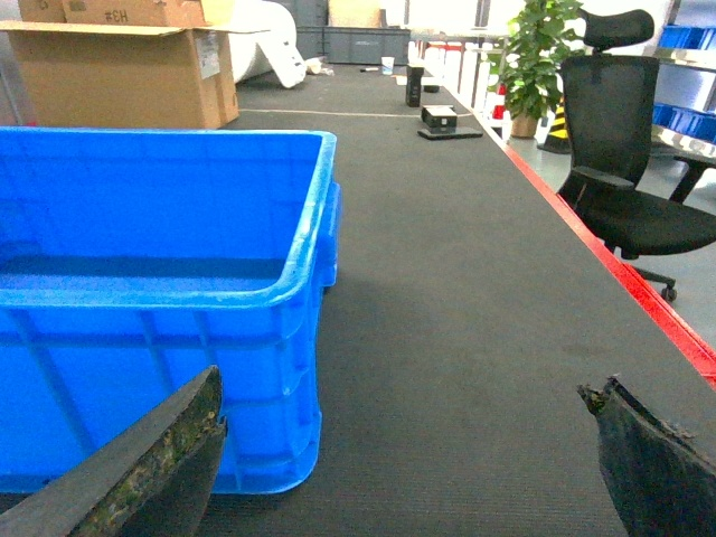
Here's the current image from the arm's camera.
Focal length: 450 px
[INFO] the spot at pixel (16,283) range from camera (millimeters): 505
[INFO] the spot at pixel (219,519) range from camera (millimeters): 290
[INFO] the spot at pixel (594,20) range from camera (millimeters): 1588
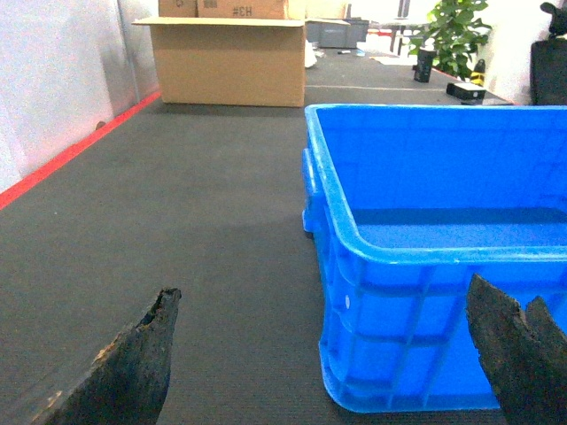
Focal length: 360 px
[INFO] the spot at pixel (73,256) range from camera (millimeters): 460
[INFO] the spot at pixel (42,295) range from camera (millimeters): 401
[INFO] the spot at pixel (63,312) range from camera (millimeters): 380
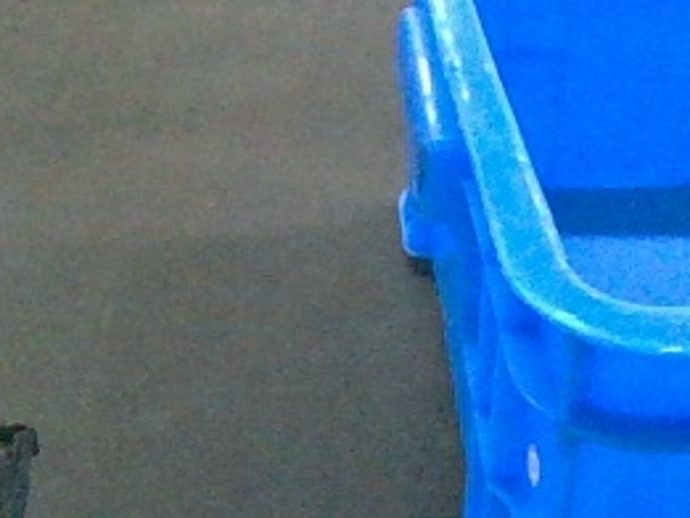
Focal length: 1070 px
[INFO] the spot at pixel (548,455) range from camera (millimeters): 237
[INFO] the spot at pixel (6,11) range from camera (millimeters): 796
[INFO] the spot at pixel (284,506) range from camera (millimeters): 382
